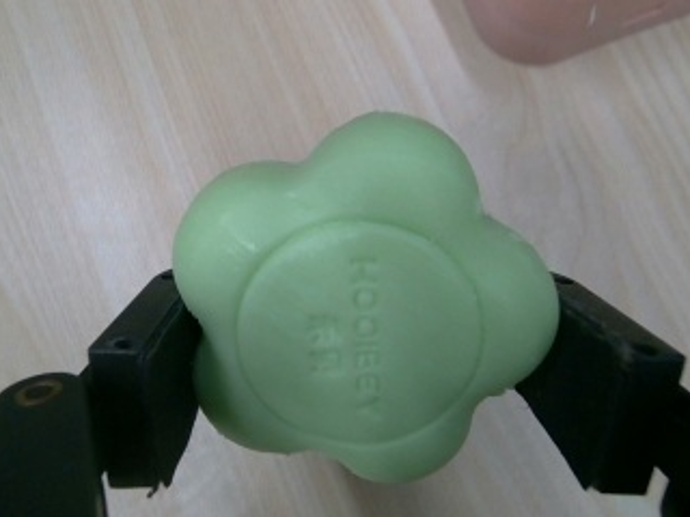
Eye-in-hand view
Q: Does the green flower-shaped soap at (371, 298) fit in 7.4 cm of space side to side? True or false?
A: true
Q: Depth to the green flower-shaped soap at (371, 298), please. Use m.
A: 0.067 m
